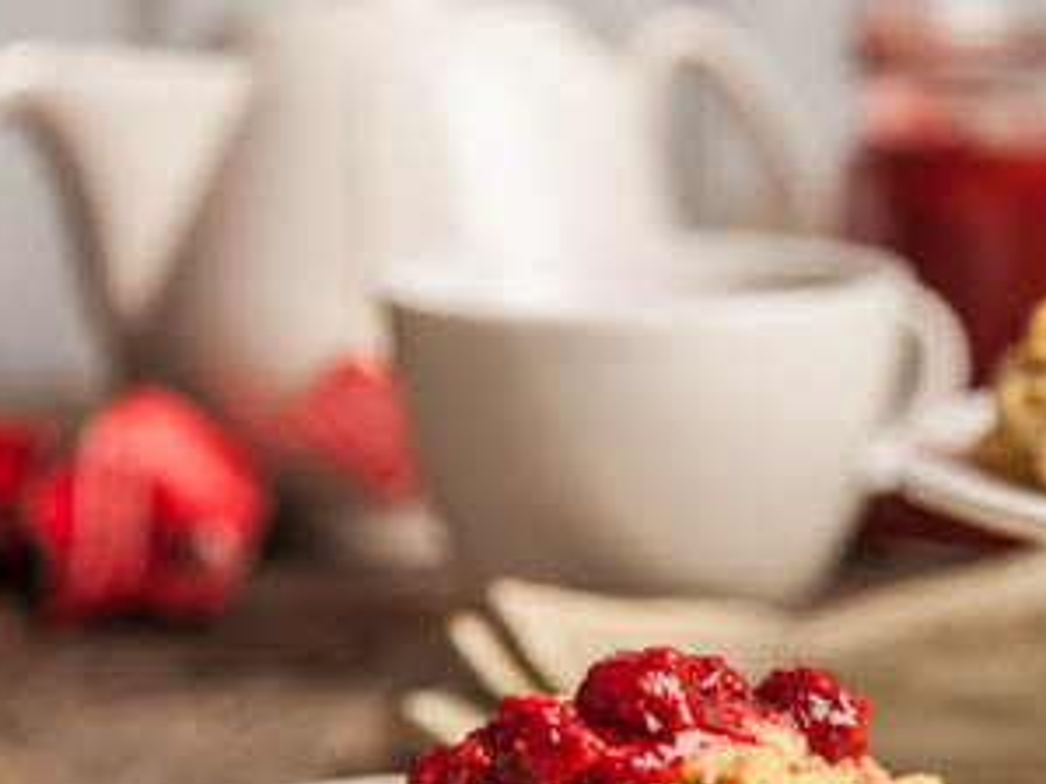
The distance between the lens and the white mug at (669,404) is 68.6 cm.
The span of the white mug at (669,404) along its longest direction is 10.7 cm.
